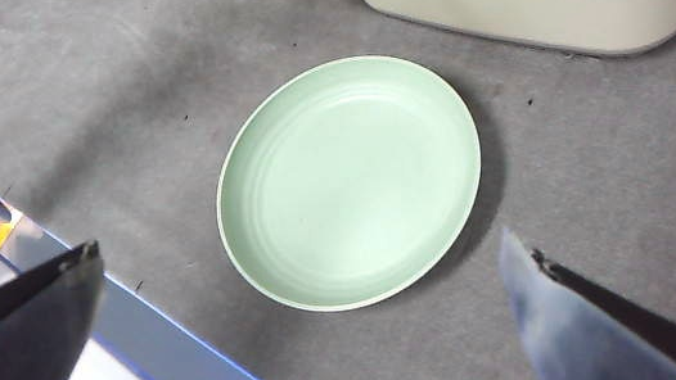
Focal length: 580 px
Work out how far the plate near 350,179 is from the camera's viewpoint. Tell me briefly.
The plate near 350,179 is at a depth of 0.429m.
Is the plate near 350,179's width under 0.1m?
No
